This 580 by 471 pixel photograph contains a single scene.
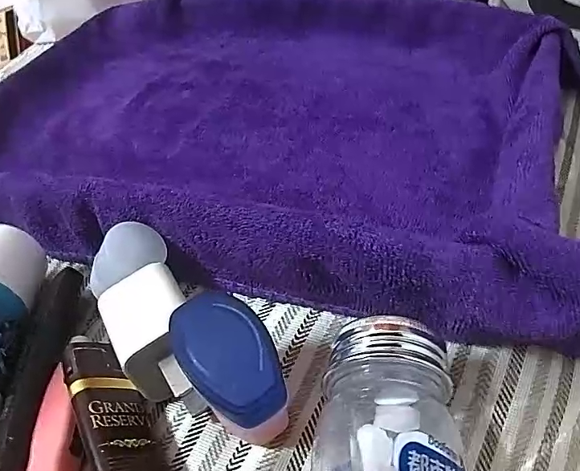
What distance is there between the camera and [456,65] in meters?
0.248

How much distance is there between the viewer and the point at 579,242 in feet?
0.352

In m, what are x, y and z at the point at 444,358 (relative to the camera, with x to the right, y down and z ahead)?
(0.037, 0.029, 0.113)

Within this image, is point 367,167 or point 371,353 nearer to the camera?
point 371,353

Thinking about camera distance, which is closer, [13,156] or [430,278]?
[430,278]

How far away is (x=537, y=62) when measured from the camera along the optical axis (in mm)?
200

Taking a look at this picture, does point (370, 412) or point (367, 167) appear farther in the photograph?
point (367, 167)

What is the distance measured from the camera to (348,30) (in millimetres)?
287

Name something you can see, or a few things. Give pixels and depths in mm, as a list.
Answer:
- white adapter [139,314]: 134 mm
- dark sachet [136,470]: 114 mm
- blue cap [227,361]: 109 mm

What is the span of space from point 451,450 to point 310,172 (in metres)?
0.132

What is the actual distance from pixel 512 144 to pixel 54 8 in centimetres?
44.6

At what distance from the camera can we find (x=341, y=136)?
216 millimetres

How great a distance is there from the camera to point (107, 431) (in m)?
0.120

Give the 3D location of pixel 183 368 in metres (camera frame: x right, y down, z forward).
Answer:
(-0.026, 0.030, 0.111)

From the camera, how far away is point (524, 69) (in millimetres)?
215

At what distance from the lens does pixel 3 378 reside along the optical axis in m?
0.142

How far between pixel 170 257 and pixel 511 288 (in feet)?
0.345

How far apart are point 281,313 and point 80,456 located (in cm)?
7.8
